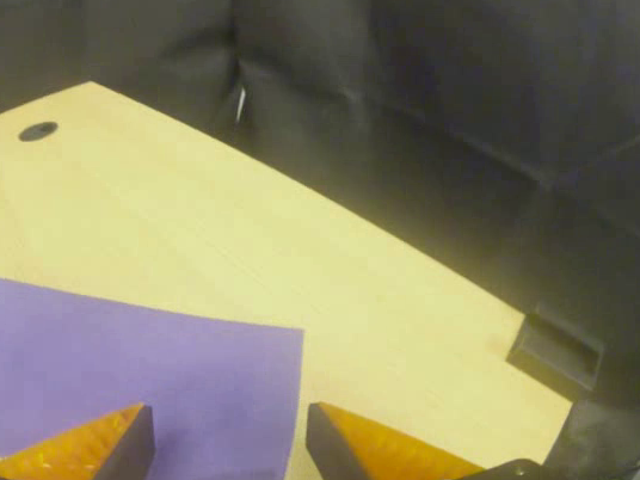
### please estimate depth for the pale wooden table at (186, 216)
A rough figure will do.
27 centimeters

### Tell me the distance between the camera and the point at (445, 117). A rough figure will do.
42 centimeters

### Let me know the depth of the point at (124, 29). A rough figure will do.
45 centimeters

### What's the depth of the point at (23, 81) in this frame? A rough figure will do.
40 centimeters

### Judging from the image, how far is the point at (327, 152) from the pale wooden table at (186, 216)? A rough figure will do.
32 centimeters

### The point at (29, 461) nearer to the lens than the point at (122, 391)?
Yes

